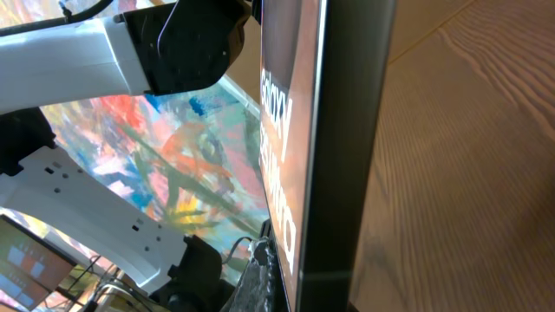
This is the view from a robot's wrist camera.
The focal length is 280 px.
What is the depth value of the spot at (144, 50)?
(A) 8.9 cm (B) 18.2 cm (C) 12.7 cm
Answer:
B
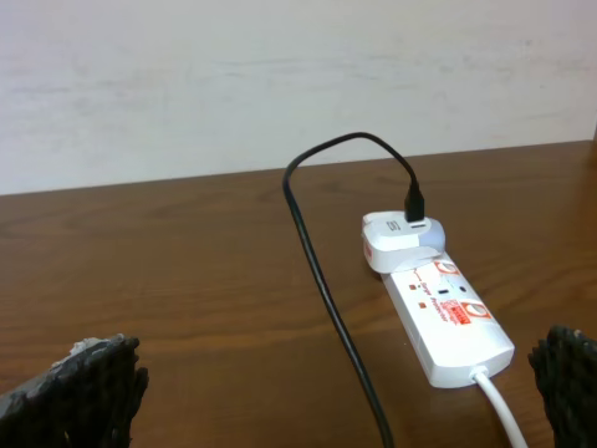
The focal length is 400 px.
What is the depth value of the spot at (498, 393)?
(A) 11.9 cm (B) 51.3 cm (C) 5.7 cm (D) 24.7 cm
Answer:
D
